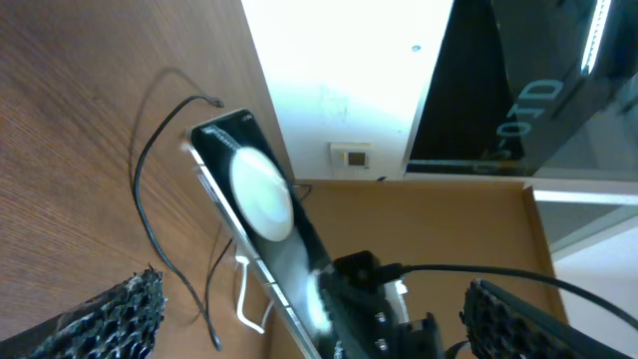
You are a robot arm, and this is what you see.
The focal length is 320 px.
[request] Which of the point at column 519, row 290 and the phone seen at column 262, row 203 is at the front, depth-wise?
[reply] the phone seen at column 262, row 203
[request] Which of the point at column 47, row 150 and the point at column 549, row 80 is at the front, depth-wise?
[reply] the point at column 47, row 150
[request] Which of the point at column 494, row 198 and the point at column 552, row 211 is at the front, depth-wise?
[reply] the point at column 494, row 198
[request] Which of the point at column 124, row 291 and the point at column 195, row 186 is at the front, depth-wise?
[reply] the point at column 124, row 291
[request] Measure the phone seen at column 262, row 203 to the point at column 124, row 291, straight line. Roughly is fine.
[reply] 10 centimeters
